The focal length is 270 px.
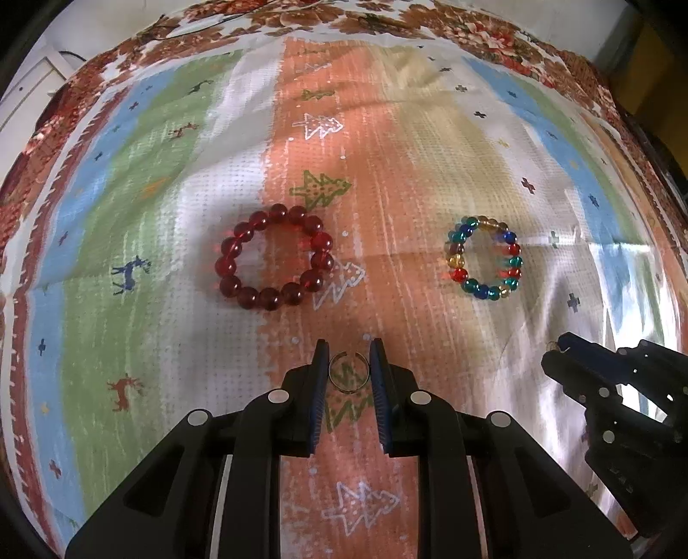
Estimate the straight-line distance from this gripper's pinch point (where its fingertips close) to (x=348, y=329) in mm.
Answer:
17

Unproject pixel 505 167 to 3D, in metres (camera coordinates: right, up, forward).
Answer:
(0.148, 0.111, 0.201)

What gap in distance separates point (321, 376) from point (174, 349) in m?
0.100

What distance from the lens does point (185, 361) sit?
125 mm

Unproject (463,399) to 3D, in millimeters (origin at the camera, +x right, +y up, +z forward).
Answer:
(66, -66, 132)

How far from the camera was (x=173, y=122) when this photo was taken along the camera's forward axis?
7.78 inches

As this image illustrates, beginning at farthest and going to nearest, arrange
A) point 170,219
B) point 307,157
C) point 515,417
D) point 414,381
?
1. point 307,157
2. point 170,219
3. point 515,417
4. point 414,381

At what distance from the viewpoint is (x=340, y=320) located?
14.6 cm

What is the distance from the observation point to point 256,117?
20.1 cm

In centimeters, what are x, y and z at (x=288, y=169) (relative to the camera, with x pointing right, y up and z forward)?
(-4.5, 8.5, 17.9)

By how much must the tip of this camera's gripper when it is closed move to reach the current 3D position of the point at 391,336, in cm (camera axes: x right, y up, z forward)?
(2.4, 0.6, 1.4)

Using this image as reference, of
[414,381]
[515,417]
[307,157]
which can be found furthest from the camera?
[307,157]

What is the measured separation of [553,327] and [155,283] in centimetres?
27.9

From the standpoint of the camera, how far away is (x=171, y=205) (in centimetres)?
15.7

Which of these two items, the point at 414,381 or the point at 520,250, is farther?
the point at 520,250

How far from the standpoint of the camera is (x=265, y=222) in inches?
6.28

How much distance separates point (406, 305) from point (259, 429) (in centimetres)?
11.3

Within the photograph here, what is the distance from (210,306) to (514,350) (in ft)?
0.628

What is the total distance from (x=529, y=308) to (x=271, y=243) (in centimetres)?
18.1

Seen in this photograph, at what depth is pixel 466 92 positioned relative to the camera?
25.2 cm

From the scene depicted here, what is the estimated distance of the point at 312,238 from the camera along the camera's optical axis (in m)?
0.162

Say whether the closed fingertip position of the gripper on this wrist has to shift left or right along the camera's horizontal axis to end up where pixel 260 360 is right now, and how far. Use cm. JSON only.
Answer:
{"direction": "left", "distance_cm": 4.7}

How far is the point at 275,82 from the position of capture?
22.5cm

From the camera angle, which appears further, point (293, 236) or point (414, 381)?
point (293, 236)

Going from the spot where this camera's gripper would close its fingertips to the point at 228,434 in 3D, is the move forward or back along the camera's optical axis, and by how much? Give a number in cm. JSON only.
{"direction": "back", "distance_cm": 7.3}

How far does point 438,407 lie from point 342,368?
7.2 centimetres

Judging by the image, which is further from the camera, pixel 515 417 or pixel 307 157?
pixel 307 157
